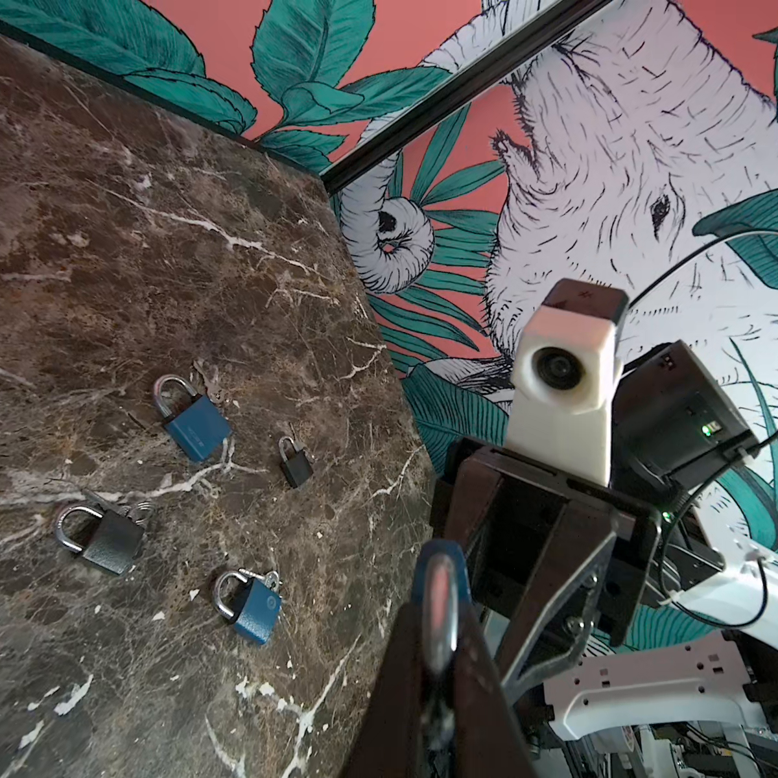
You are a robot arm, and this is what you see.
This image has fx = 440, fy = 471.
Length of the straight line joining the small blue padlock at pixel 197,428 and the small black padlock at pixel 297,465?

Just about 11.8 centimetres.

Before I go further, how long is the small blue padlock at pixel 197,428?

That's around 7.4 centimetres.

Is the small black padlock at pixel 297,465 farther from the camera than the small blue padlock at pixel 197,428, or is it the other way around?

The small black padlock sits farther back.

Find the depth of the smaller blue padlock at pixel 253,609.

35.7 centimetres, roughly.

